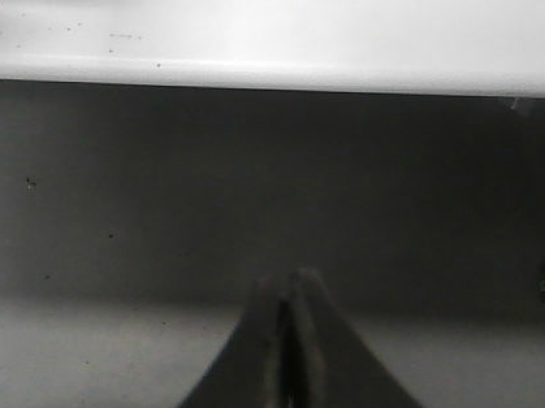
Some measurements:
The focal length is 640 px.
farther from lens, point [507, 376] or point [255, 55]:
point [507, 376]
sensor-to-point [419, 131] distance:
46.0 in
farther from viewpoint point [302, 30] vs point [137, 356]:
point [137, 356]
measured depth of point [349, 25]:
15.5 in
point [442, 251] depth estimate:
43.8 in
